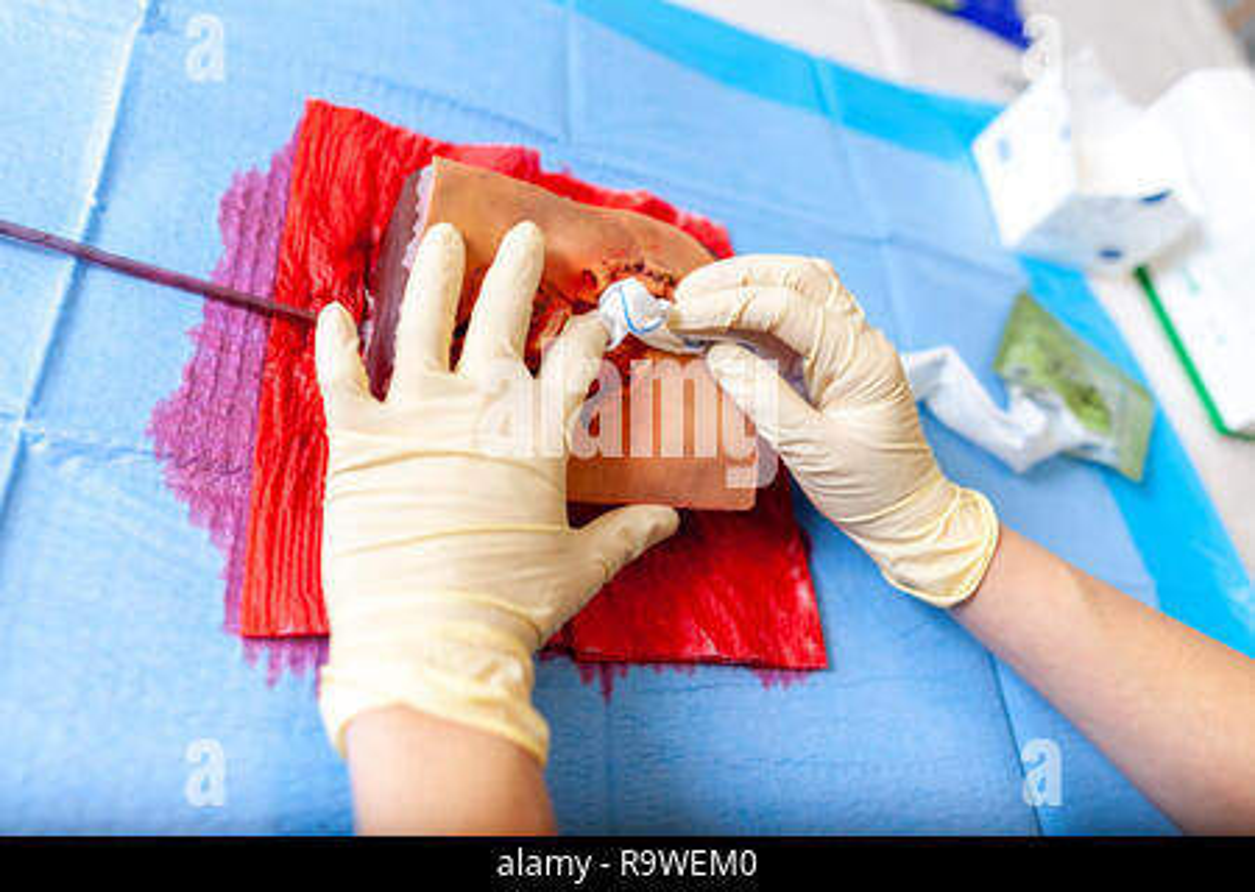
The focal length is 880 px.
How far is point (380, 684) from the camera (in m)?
0.318
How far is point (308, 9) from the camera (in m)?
0.508
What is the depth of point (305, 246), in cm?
44.0
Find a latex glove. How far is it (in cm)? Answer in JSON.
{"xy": [458, 503], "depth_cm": 35.4}
